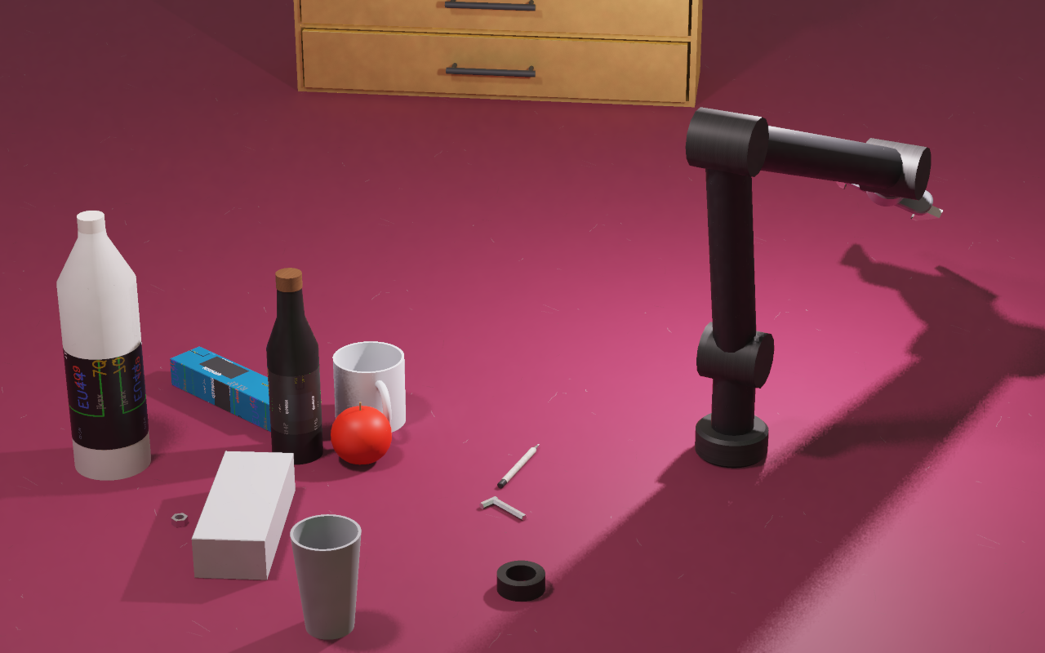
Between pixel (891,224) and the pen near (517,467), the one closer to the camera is the pen near (517,467).
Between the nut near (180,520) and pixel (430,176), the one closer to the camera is the nut near (180,520).
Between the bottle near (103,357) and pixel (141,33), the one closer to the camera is the bottle near (103,357).
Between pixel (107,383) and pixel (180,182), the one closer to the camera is pixel (107,383).
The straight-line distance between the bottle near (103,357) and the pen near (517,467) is 0.49 m.
